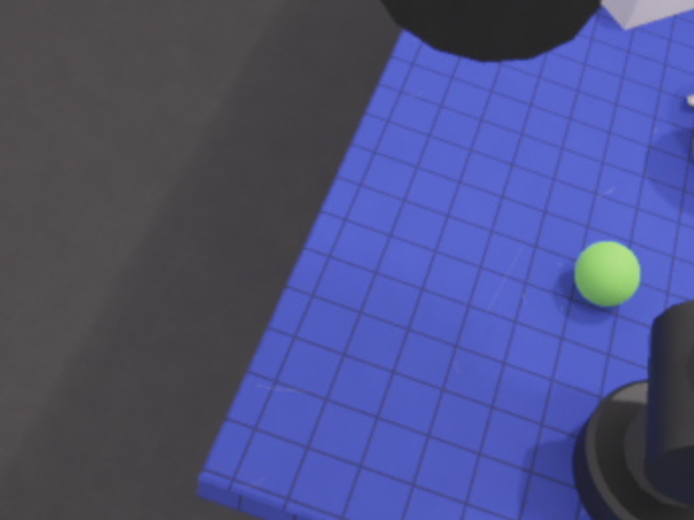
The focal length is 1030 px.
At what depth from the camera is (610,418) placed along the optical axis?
597mm

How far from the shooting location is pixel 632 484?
0.58 m

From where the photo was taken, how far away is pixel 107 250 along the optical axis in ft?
4.68

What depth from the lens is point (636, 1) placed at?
2.662 ft

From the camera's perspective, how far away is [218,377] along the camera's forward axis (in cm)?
134.5

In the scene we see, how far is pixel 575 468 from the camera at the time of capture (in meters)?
0.60

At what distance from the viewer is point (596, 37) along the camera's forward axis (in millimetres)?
828

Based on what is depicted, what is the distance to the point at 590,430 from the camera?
59.5cm
